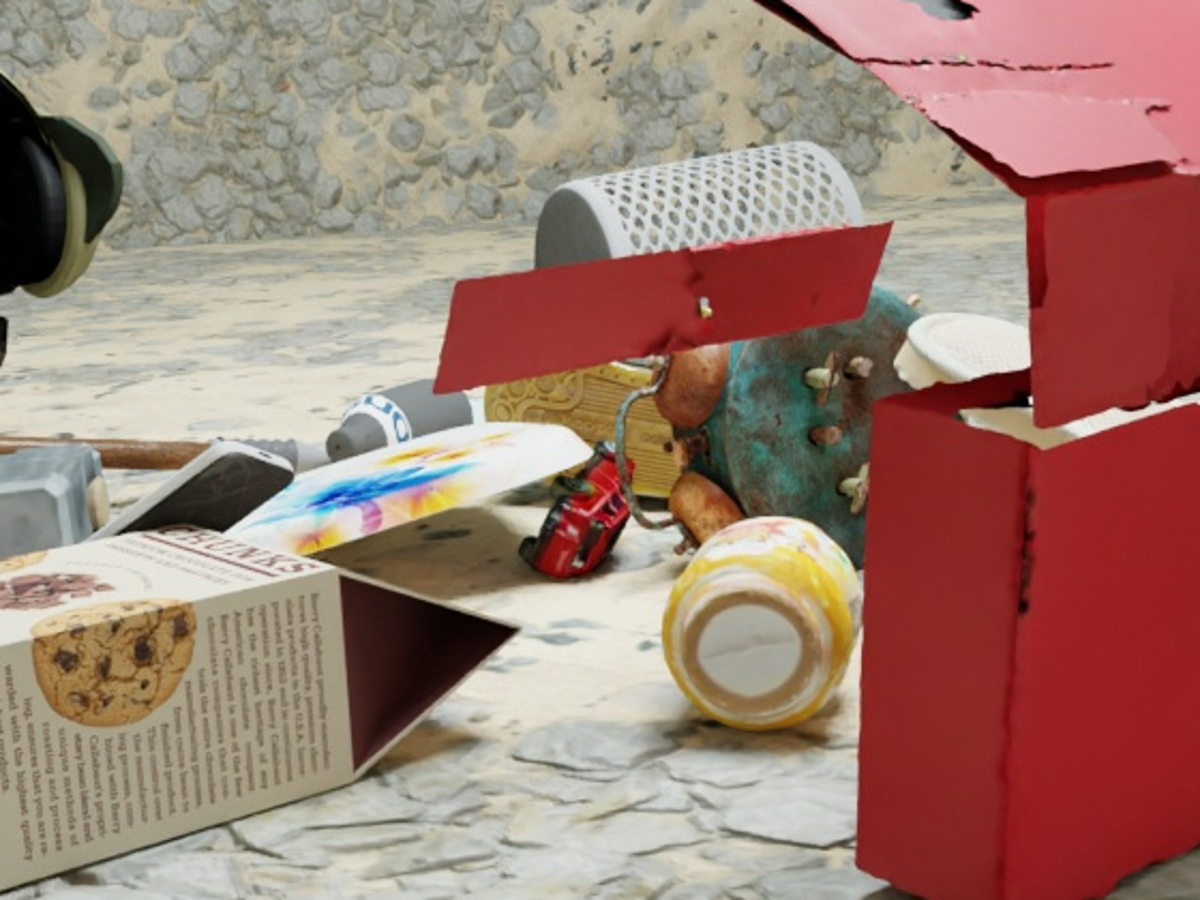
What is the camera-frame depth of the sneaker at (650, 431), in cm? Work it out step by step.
Opposite edges: (484, 410), (919, 300)
Actual size parallel to the image plane ≈ 22.6 cm
Size in pixels = √((919 − 484)² + (410 − 300)²) = 449 px
Focal length ≈ 1970 px
Distance = focal length × actual size / size in pixels = 1970 × 22.6 / 449 = 99.2 cm
